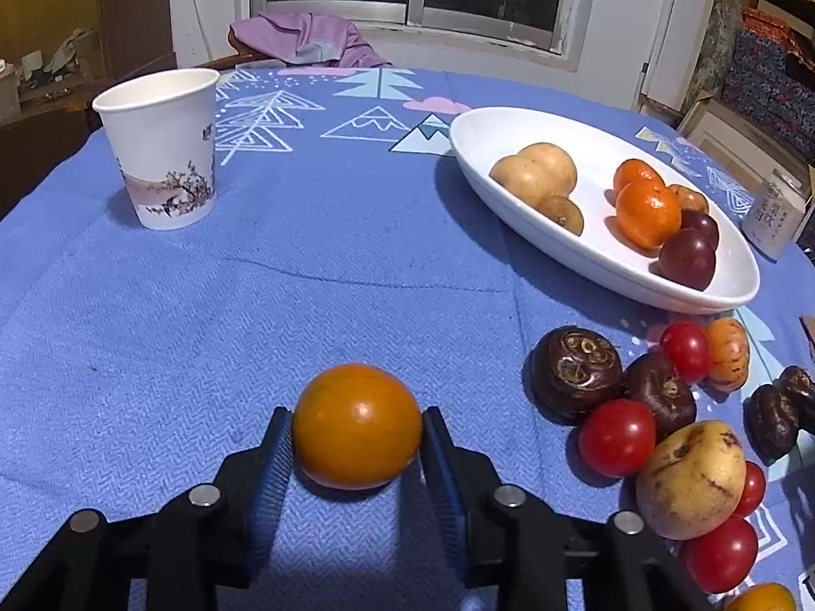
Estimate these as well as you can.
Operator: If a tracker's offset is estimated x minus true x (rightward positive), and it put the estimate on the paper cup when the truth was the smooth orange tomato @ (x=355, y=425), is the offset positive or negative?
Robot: negative
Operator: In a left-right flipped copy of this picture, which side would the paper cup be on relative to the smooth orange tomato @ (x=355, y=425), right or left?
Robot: right
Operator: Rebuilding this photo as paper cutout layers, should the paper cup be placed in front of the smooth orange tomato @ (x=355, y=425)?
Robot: no
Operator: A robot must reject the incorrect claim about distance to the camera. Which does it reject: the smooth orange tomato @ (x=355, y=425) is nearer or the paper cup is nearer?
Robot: the paper cup is nearer
